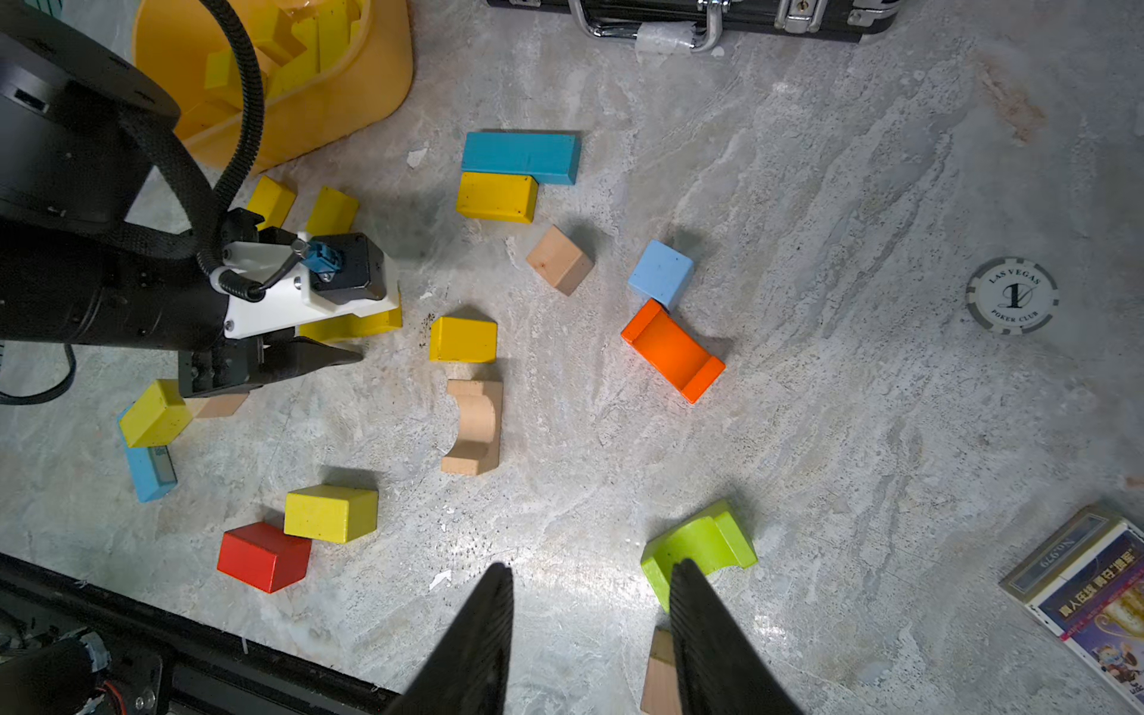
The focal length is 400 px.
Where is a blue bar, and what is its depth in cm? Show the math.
Position in the image: (520, 155)
Edges: (463, 153), (578, 160)
Size in pixels = sqrt((578 - 463)^2 + (160 - 153)^2) = 115 px
True size: about 9.1 cm
Distance = focal length * true size / size in pixels = 400 * 9.1 / 115 = 31.7 cm
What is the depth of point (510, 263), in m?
0.308
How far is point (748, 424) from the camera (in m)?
0.258
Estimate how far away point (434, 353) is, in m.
0.287
